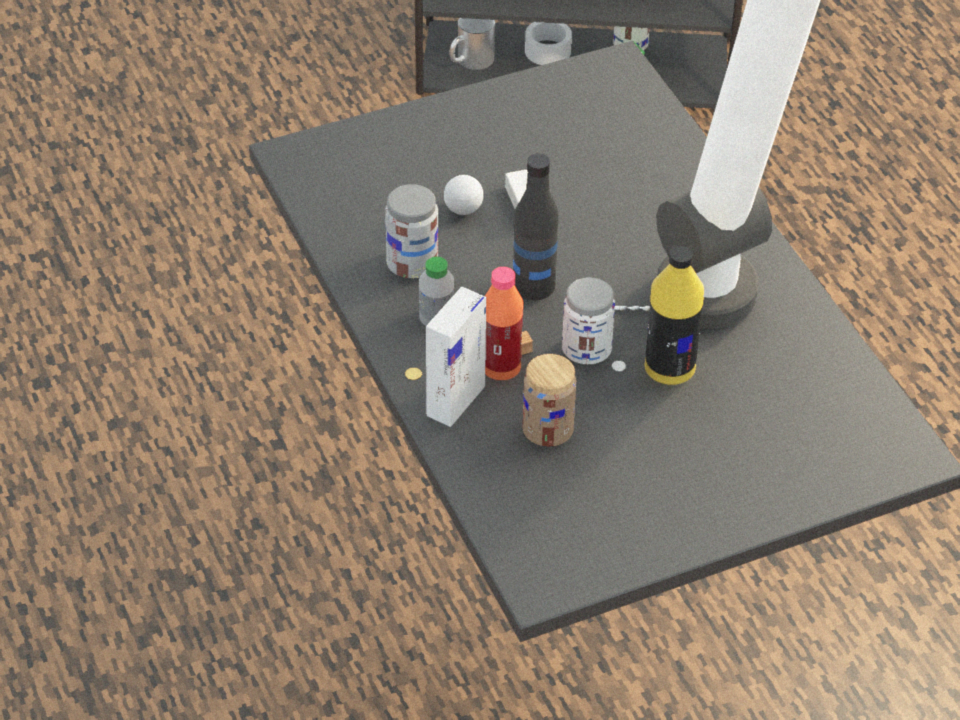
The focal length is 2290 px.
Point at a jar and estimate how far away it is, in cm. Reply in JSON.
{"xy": [411, 230], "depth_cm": 314.7}
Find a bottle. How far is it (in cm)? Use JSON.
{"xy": [434, 288], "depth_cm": 310.1}
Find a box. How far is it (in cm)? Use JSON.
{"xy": [455, 356], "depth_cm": 294.3}
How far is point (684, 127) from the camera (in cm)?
345.3
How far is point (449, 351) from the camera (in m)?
2.924
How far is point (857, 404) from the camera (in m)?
3.062
